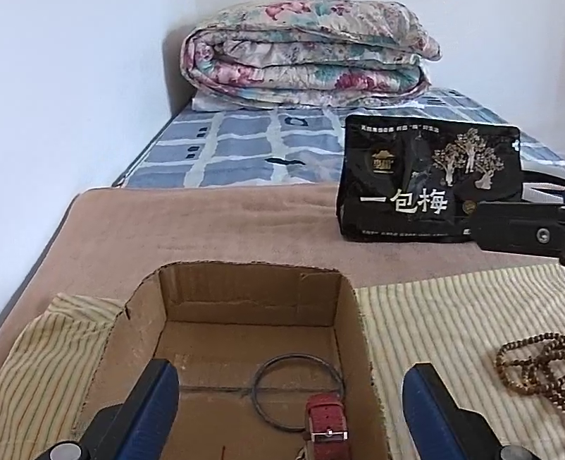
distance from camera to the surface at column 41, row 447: 0.256m
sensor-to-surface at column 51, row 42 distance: 0.512m
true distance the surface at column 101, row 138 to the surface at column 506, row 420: 0.726m
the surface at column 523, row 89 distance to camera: 1.639m
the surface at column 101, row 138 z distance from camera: 0.713m
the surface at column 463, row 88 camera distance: 1.650m
